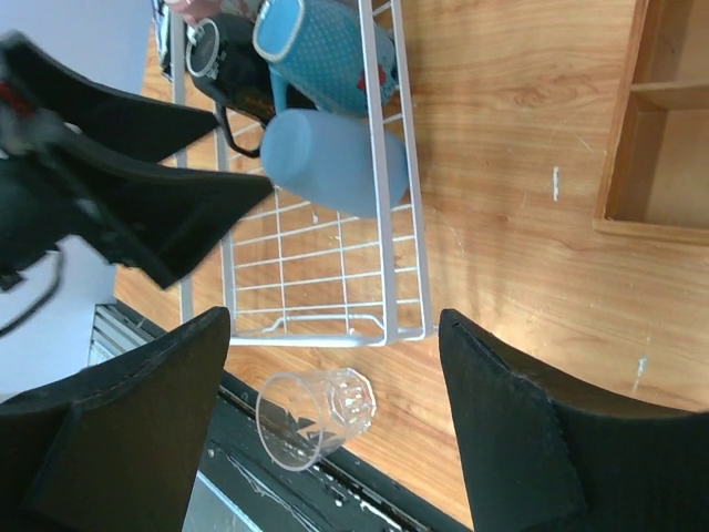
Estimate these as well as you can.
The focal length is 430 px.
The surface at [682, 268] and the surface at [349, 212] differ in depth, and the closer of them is the surface at [682, 268].
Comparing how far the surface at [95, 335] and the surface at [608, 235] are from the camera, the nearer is the surface at [608, 235].
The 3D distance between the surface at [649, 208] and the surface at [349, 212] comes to 215mm.
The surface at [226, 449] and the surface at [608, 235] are 513mm apart.
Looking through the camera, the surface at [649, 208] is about 289mm away.
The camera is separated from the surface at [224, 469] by 570mm.
